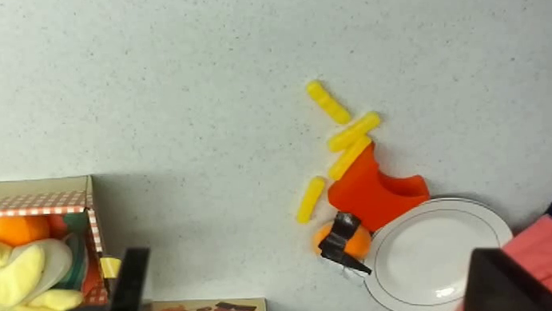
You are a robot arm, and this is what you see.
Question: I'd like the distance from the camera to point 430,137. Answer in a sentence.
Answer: Point 430,137 sits 590 millimetres from the camera.

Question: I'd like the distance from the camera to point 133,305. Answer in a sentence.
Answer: Point 133,305 sits 122 millimetres from the camera.

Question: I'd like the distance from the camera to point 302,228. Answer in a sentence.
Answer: Point 302,228 sits 628 millimetres from the camera.

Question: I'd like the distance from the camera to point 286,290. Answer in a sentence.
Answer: Point 286,290 sits 667 millimetres from the camera.

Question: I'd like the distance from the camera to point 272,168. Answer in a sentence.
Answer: Point 272,168 sits 590 millimetres from the camera.

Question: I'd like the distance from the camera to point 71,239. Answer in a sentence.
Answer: Point 71,239 sits 500 millimetres from the camera.

